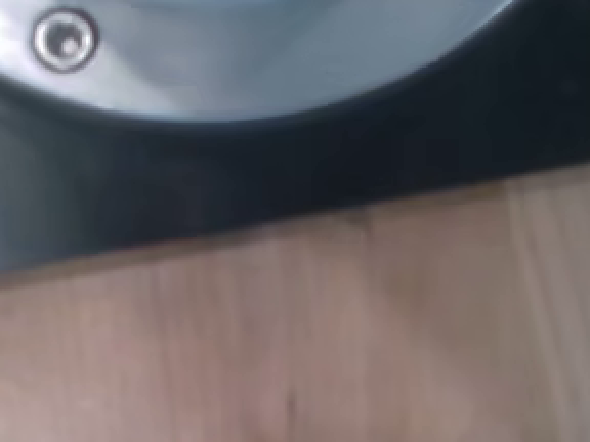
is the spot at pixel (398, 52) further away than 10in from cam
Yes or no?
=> No.
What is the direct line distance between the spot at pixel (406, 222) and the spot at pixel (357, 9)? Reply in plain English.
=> The direct distance between the spot at pixel (406, 222) and the spot at pixel (357, 9) works out to 39mm.
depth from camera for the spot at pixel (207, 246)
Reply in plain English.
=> The distance between the lens and the spot at pixel (207, 246) is 173mm.
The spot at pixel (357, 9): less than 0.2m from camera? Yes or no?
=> Yes.
